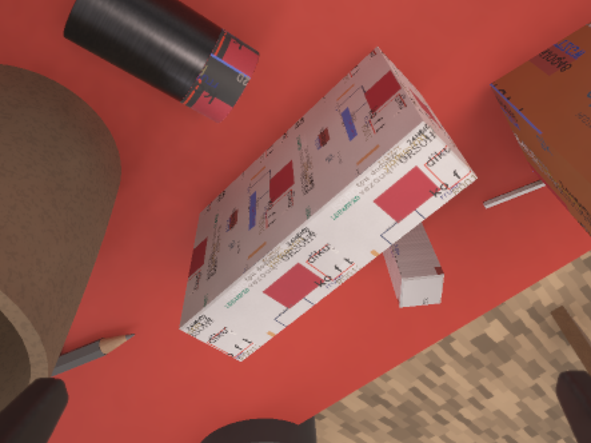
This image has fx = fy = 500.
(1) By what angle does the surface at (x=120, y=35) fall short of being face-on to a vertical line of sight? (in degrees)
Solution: ~1°
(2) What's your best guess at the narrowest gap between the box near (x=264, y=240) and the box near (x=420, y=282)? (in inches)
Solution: ~1.5 inches
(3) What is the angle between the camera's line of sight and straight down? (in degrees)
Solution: ~37°
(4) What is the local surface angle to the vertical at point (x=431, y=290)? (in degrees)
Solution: ~90°
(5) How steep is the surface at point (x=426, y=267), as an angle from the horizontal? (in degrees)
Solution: ~90°
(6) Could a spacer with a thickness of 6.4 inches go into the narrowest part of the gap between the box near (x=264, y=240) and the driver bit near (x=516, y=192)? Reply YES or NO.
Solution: NO
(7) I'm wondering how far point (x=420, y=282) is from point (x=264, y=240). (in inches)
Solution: ~3.2 inches
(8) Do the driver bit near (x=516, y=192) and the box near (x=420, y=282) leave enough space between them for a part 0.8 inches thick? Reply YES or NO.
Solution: YES
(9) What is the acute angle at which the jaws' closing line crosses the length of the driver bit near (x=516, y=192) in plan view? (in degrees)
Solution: ~21°
